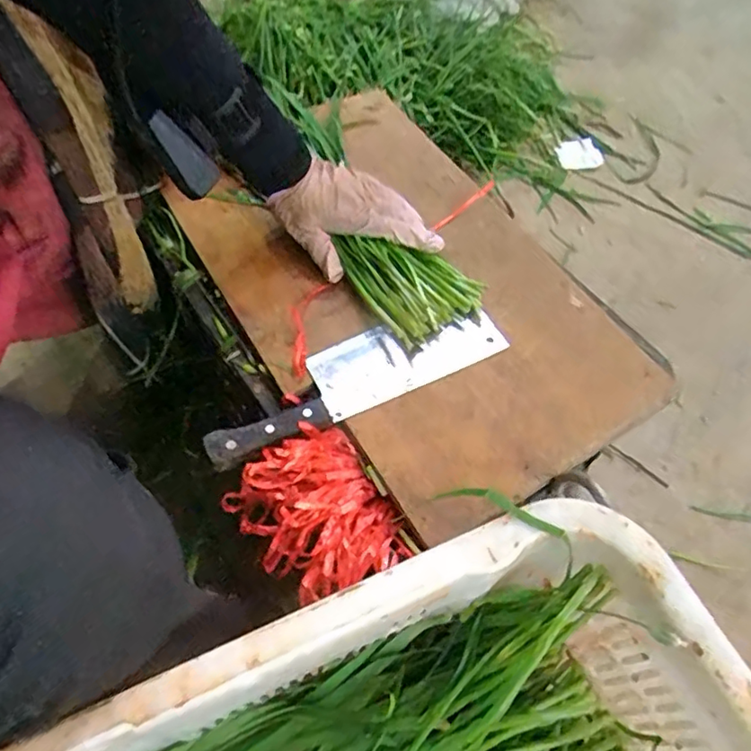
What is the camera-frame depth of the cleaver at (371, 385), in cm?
48.6
